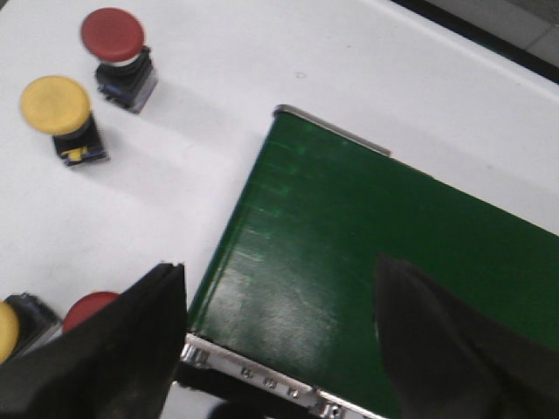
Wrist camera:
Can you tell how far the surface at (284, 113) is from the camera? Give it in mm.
Depth: 281 mm.
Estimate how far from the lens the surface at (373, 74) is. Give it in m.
0.382 m from the camera.
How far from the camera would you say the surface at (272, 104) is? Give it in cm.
Somewhere near 35.7 cm.
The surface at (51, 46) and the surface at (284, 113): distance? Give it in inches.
The distance is about 7.9 in.
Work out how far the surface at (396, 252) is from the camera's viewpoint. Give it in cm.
26.9 cm.
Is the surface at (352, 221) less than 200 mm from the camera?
Nope.
